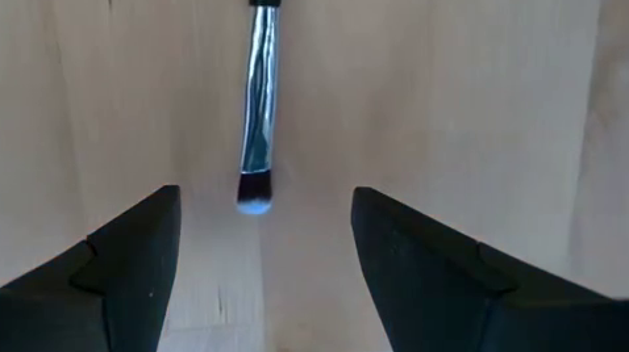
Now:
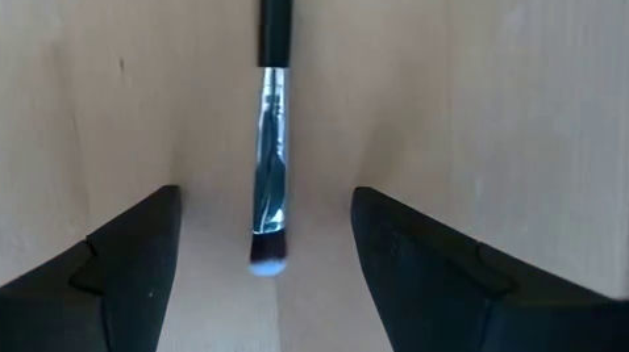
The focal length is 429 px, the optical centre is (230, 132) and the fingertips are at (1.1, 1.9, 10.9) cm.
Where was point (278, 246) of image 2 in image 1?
[264, 186]
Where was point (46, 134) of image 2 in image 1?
[29, 72]
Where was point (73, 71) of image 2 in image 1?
[57, 7]
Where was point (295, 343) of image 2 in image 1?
[277, 280]
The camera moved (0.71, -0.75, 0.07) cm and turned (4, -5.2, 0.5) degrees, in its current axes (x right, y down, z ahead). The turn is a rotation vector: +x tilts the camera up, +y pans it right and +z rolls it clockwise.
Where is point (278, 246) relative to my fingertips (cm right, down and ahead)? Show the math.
In image 1: (264, 186)
Lens distortion: small
Corrected for the turn = (264, 186) rotated by (-4, 5.2, -0.5) degrees = (305, 217)
Disparity in y = 217 − 246 = -29 px
Pixels from centre = 217 − 132 = 85 px
Depth = (focal length × move down − pixels from centre × move ahead) / disparity = (429 × (-0.75) − 85 × 0.07) / (-29) = (-321.75 − 5.95) / (-29) = -327.7 / (-29) = 11.3 cm
Right of the camera = (x − centre x) × depth / focal length = (278 − 230) × 11.3 / 429 = 1.3 cm
Down from the camera = (y − centre y) × depth / focal length = (246 − 132) × 11.3 / 429 = 3.0 cm
Offset = (right, down, depth) − fingertips = (1.3, 3.0, 11.3) − (1.1, 1.9, 10.9) = (0.2, 1.1, 0.4) cm
Would closing now pinch that exact spot? maybe
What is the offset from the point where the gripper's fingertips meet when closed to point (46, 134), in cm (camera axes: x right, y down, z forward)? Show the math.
In image 1: (29, 72)
Lens distortion: small
Corrected for the turn = (29, 72) rotated by (-4, 5.2, -0.5) degrees = (76, 105)
Disparity in x = 76 − 46 = 30 px
Pixels from centre = 76 − 230 = -154 px
Depth = (focal length × move right − pixels from centre × move ahead) / disparity = (429 × 0.71 − (-154) × 0.07) / 30 = (304.59 − (-10.78)) / 30 = 315.37 / 30 = 10.5 cm
Right of the camera = (x − centre x) × depth / focal length = (46 − 230) × 10.5 / 429 = -4.5 cm
Down from the camera = (y − centre y) × depth / focal length = (134 − 132) × 10.5 / 429 = 0.0 cm
Offset = (right, down, depth) − fingertips = (-4.5, 0.0, 10.5) − (1.1, 1.9, 10.9) = (-5.6, -1.9, -0.4) cm
Would closing now pinch that exact spot? no
